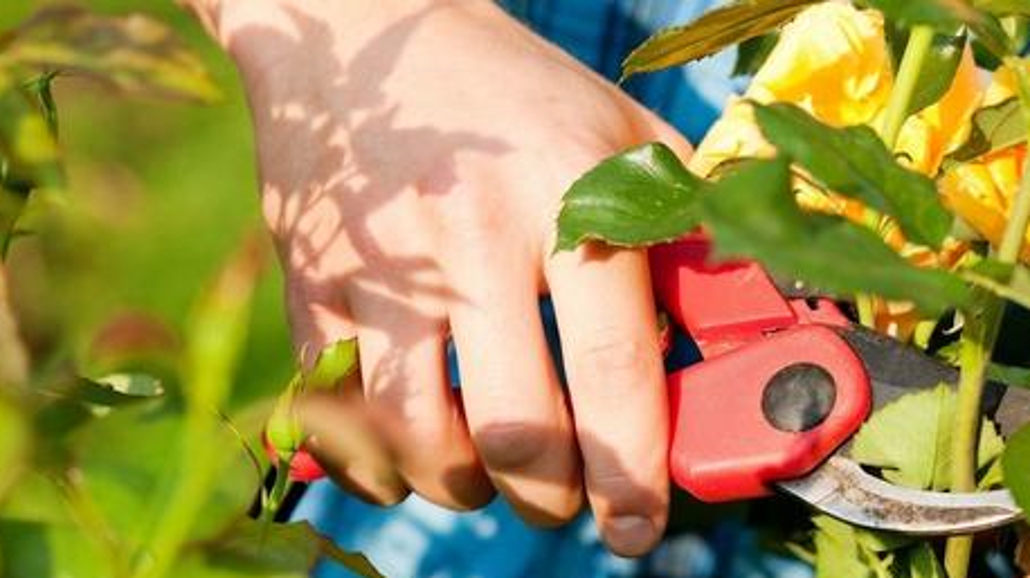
the pruning shears located at (803, 396) distance from viewpoint: 53.7 cm
